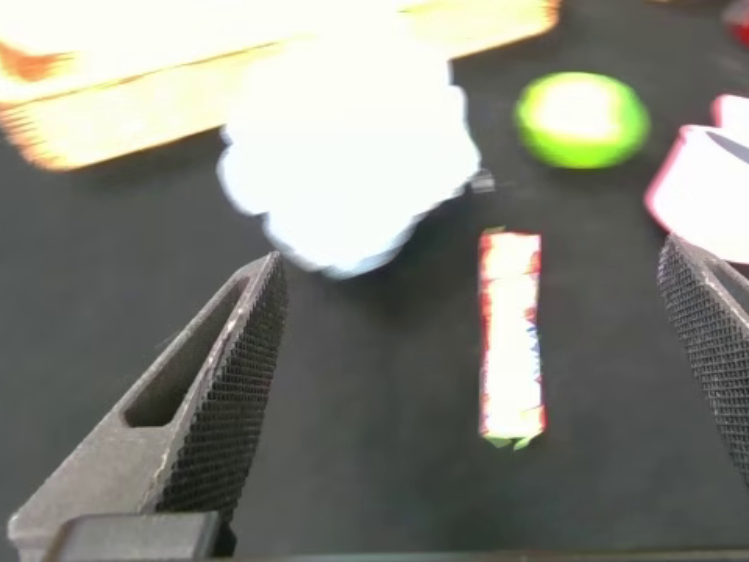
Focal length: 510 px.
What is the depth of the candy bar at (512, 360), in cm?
31.4
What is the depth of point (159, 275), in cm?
30.9
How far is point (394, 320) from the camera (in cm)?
31.4
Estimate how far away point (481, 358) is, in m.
0.310
